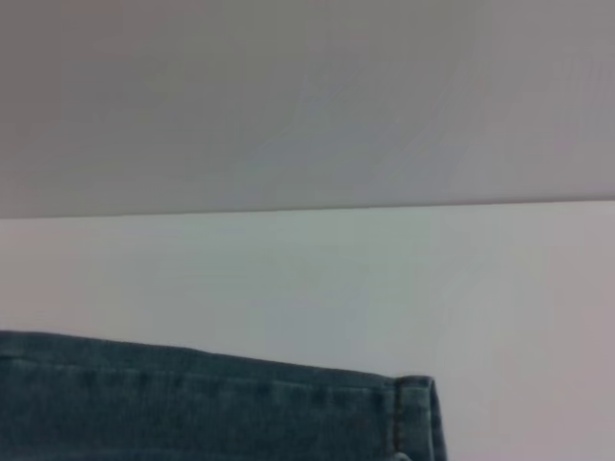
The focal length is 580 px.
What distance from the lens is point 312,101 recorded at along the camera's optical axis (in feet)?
1.103

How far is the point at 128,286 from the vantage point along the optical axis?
0.359 m

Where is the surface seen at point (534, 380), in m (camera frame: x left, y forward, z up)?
(-0.109, 0.290, -0.073)

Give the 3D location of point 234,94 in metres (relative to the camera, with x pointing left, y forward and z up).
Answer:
(0.045, 0.334, 0.079)

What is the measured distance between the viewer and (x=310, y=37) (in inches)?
12.07

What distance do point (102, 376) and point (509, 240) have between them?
25.1 centimetres

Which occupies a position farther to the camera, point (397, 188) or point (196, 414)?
point (397, 188)

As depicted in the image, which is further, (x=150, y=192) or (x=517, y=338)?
(x=150, y=192)

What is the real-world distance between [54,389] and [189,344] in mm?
71

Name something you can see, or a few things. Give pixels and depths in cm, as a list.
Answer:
- denim hem (212, 398): 29.1 cm

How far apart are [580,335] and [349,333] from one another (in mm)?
121

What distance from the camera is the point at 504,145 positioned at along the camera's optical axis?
357mm

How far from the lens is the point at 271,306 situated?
0.338 m

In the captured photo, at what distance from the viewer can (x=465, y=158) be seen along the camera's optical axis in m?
0.366

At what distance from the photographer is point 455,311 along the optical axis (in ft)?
1.071

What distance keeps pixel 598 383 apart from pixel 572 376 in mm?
12

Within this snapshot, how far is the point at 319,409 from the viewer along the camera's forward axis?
0.281 metres
